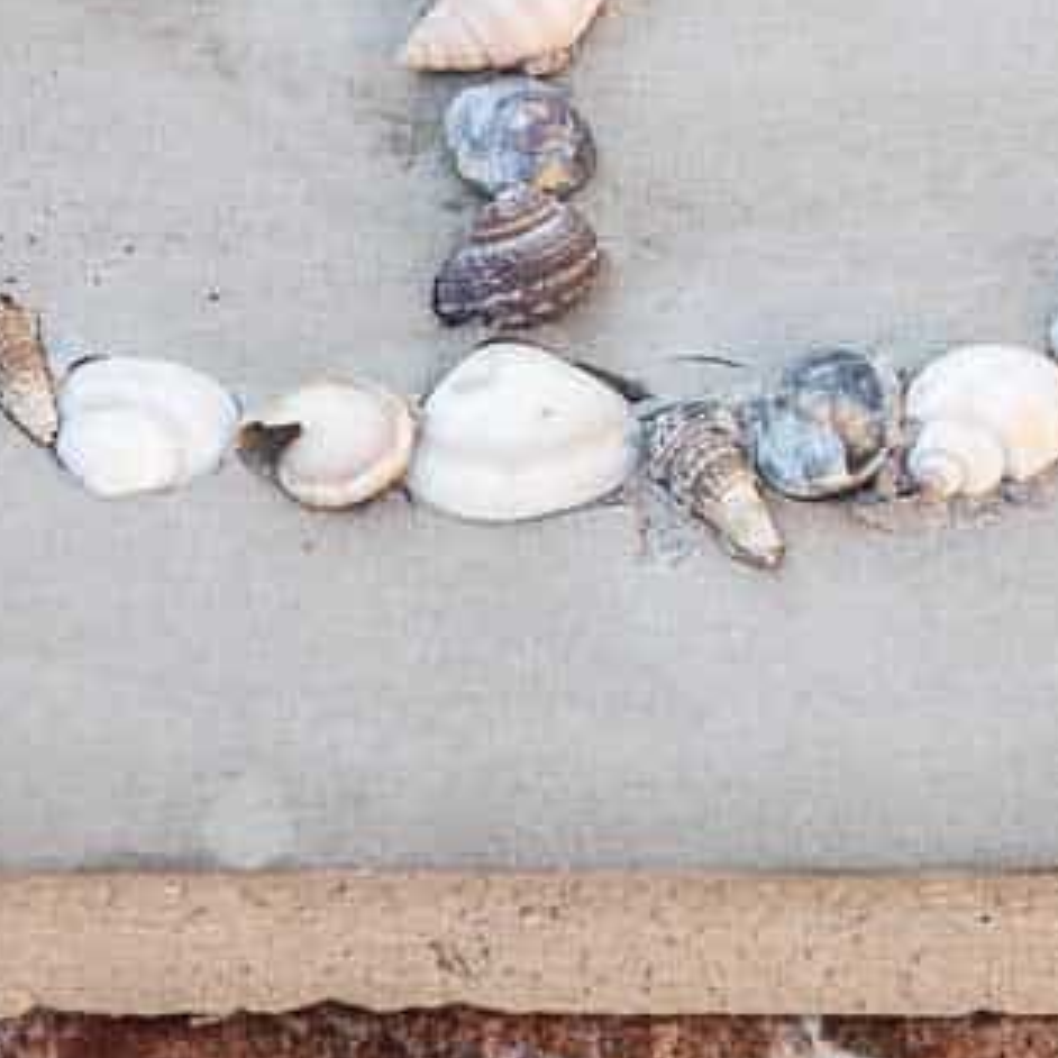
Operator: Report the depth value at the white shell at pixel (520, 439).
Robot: Approx. 62.4cm.
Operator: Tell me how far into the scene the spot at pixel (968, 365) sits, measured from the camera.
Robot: Approx. 62.8cm.
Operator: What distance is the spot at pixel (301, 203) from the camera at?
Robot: Approx. 64.6cm.
